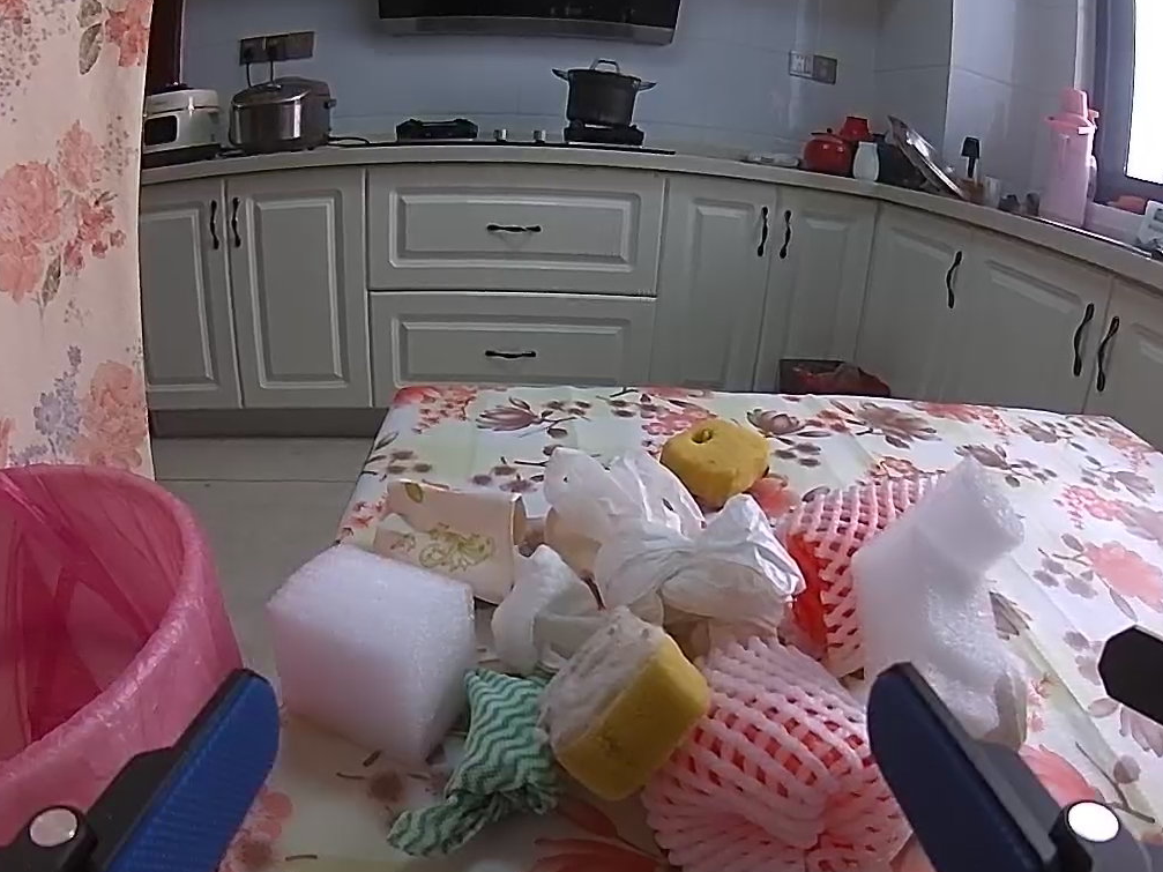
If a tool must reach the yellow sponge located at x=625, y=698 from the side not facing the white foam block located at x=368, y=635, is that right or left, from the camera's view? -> right
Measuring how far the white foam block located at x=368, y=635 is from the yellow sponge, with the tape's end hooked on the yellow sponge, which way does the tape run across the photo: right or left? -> left
